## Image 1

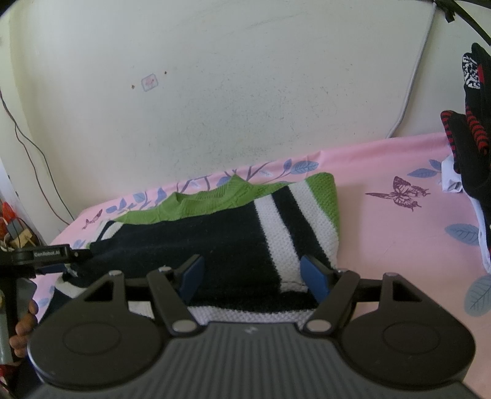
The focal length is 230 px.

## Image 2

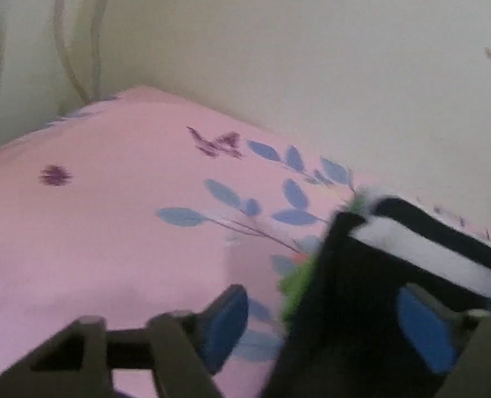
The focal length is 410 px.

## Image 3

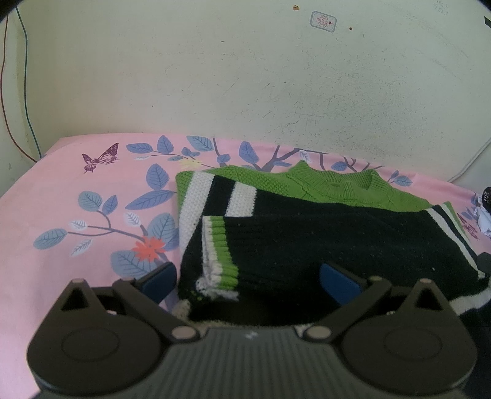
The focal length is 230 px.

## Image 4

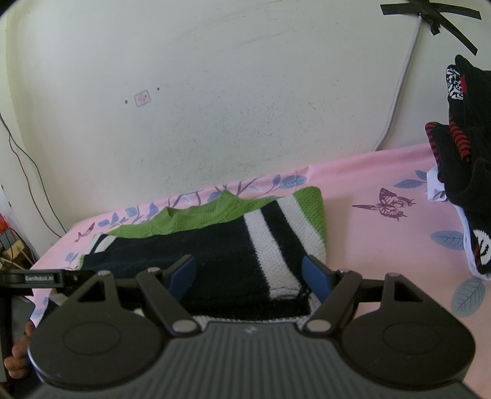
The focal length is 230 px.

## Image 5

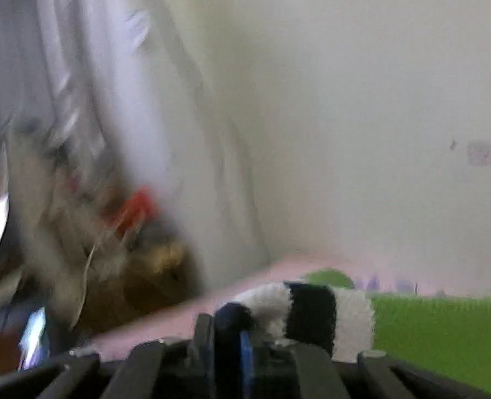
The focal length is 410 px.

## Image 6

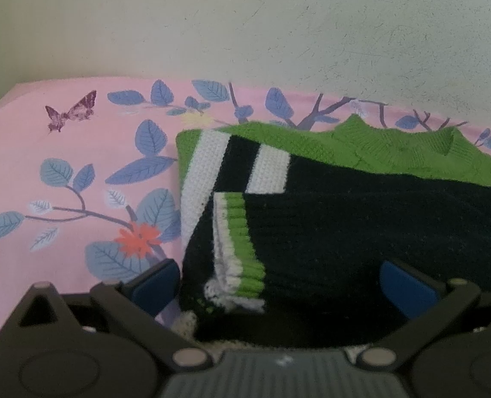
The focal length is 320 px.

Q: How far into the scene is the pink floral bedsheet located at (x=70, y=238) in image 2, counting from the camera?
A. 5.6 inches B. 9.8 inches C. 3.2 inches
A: B. 9.8 inches
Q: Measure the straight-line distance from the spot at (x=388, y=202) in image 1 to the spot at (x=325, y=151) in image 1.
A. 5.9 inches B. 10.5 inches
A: A. 5.9 inches
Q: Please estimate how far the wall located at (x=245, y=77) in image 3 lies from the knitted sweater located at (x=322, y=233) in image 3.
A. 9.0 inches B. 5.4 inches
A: A. 9.0 inches
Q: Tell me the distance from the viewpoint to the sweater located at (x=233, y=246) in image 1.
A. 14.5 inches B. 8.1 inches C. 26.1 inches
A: B. 8.1 inches
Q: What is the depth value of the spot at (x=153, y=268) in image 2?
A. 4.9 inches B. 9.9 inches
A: B. 9.9 inches
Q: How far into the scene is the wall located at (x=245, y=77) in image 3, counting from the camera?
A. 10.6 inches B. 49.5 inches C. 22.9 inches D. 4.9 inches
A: A. 10.6 inches
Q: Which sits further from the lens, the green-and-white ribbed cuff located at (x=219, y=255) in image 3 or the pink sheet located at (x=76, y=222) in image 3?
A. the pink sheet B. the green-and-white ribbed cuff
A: A. the pink sheet
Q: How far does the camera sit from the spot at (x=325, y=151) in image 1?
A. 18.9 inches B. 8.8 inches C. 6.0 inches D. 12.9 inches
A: D. 12.9 inches
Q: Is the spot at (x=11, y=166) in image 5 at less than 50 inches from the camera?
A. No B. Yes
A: B. Yes
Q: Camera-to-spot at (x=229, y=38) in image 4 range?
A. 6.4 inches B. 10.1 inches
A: B. 10.1 inches
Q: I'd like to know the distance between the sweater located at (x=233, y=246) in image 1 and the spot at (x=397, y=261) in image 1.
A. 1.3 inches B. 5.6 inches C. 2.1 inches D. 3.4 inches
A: B. 5.6 inches
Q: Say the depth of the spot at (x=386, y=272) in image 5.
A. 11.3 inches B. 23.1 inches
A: B. 23.1 inches
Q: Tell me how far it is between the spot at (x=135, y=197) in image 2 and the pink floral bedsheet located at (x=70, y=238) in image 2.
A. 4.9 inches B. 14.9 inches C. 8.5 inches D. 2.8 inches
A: D. 2.8 inches
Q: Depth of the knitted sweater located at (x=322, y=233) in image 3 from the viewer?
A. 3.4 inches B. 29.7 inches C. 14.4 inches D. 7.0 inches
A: D. 7.0 inches
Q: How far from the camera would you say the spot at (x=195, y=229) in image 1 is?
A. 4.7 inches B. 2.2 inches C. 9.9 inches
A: C. 9.9 inches
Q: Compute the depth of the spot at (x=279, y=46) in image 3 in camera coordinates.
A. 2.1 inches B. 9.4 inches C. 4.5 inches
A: B. 9.4 inches
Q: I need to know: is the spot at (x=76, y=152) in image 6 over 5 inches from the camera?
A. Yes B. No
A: A. Yes
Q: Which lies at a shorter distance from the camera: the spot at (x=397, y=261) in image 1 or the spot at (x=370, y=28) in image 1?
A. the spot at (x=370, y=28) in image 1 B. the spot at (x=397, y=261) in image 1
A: B. the spot at (x=397, y=261) in image 1
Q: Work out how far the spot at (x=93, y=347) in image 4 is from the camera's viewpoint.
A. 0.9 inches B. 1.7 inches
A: B. 1.7 inches
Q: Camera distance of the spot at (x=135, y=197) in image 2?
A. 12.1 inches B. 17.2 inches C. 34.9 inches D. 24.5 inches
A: A. 12.1 inches
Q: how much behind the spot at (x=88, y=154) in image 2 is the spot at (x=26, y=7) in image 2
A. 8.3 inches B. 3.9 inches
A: B. 3.9 inches
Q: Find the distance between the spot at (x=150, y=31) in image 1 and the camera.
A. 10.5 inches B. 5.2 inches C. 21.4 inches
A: A. 10.5 inches
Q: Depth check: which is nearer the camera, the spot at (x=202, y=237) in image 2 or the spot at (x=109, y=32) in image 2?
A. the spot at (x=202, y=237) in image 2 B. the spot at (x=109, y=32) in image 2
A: A. the spot at (x=202, y=237) in image 2
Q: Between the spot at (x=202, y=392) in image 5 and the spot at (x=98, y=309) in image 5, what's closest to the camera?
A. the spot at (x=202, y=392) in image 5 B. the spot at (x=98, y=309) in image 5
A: A. the spot at (x=202, y=392) in image 5
